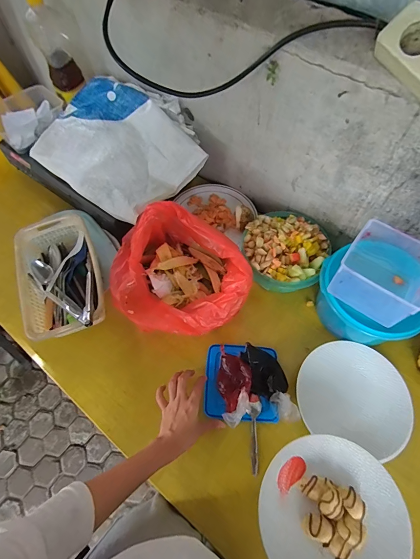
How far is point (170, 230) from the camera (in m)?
0.566
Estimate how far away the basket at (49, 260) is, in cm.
61.8
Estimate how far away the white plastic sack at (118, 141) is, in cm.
71.5
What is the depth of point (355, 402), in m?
0.572
